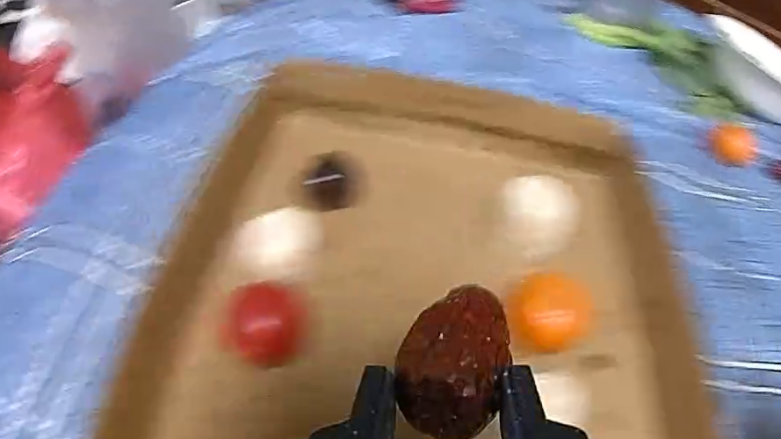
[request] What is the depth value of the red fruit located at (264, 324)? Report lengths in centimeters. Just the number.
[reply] 17.7
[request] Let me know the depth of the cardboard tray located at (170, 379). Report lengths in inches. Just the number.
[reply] 6.9
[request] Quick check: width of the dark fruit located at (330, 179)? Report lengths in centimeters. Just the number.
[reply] 2.5
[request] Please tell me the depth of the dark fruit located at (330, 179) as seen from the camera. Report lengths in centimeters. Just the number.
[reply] 24.2
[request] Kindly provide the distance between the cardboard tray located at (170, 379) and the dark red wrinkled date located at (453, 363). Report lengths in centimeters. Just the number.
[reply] 11.9
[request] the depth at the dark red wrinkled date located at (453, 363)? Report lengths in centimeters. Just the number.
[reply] 12.1
